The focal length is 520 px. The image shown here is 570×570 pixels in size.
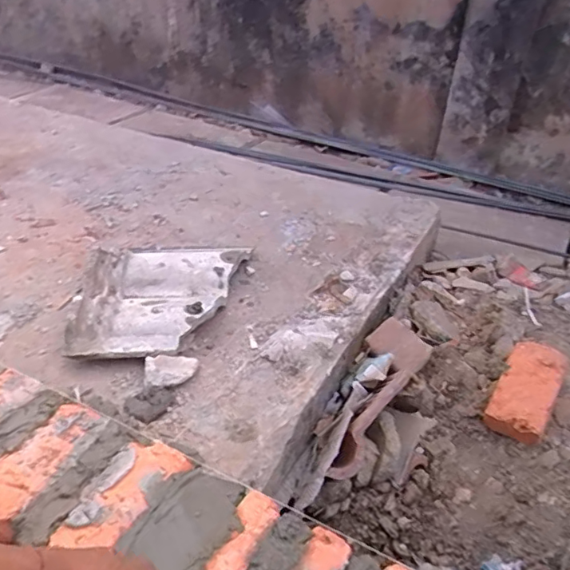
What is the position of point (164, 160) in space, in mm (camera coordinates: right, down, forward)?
(-339, -351, 1480)

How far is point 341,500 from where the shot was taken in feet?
2.423

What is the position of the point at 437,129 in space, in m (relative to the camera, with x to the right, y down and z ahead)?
(0.555, -0.567, 1.913)

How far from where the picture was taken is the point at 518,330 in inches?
35.88

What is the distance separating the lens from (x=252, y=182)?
1374 mm

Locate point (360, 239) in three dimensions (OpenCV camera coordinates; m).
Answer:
(0.162, -0.099, 1.127)

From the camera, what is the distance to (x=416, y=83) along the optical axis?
1938 mm

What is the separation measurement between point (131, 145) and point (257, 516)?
128.2 centimetres

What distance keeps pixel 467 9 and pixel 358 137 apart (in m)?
0.577

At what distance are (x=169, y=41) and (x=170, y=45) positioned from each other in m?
0.013

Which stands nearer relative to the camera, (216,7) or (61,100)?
(216,7)

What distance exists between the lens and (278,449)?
0.666 meters

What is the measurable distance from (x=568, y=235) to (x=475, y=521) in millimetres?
1048

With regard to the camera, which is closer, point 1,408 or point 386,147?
point 1,408

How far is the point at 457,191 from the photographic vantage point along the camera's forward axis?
5.733 ft

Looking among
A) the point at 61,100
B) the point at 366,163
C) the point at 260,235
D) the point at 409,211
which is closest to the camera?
the point at 260,235

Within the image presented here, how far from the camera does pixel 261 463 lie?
0.648 m

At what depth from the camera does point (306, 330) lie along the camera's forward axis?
83.3 centimetres

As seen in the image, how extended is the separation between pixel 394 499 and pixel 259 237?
585 mm

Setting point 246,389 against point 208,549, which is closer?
point 208,549

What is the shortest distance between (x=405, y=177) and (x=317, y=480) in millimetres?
1340

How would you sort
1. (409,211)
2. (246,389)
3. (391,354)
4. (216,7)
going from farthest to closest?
(216,7) → (409,211) → (391,354) → (246,389)

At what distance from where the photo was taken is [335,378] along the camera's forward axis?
80.7 centimetres
